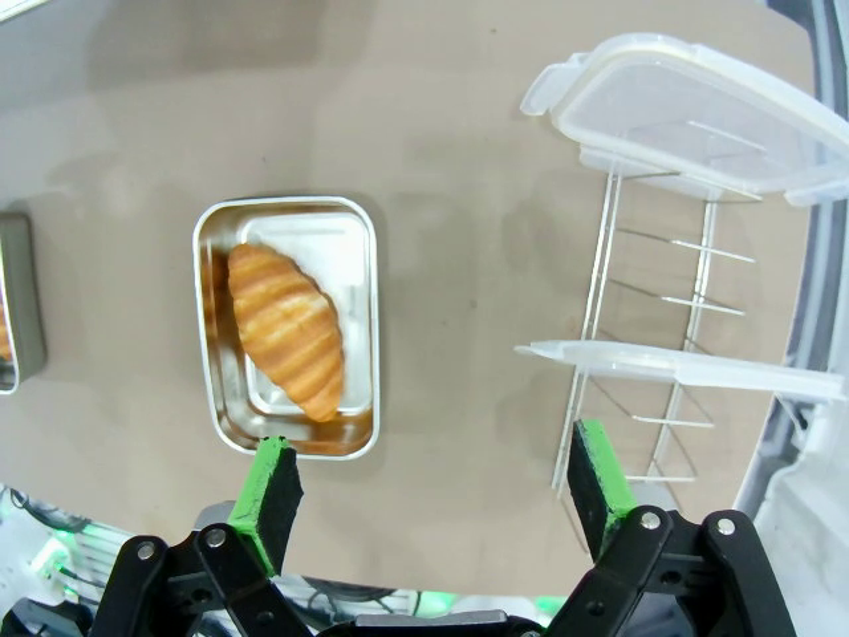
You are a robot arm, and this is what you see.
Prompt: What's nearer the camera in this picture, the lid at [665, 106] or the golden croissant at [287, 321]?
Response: the lid

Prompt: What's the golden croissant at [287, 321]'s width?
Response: about 2.7 inches

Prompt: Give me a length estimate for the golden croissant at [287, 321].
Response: about 4.8 inches

